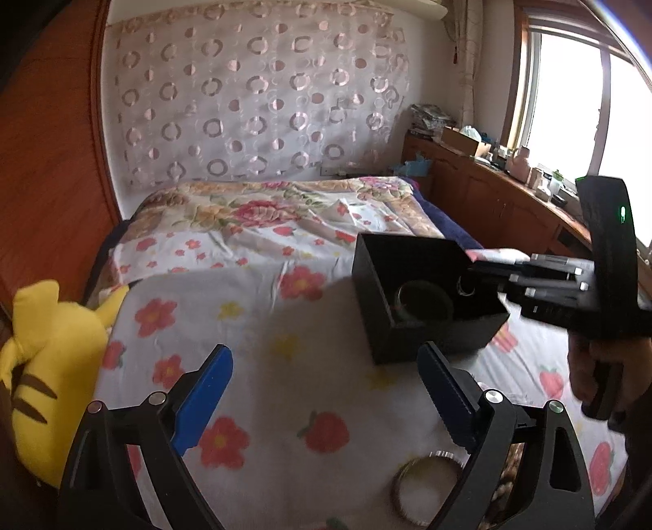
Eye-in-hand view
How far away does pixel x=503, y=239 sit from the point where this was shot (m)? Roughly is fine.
1.22m
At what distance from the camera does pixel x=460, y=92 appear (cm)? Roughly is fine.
143cm
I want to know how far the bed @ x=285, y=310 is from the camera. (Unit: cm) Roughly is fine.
25cm
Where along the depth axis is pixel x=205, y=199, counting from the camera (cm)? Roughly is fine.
97cm
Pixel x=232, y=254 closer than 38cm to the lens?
no
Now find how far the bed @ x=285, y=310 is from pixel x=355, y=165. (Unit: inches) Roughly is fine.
78in
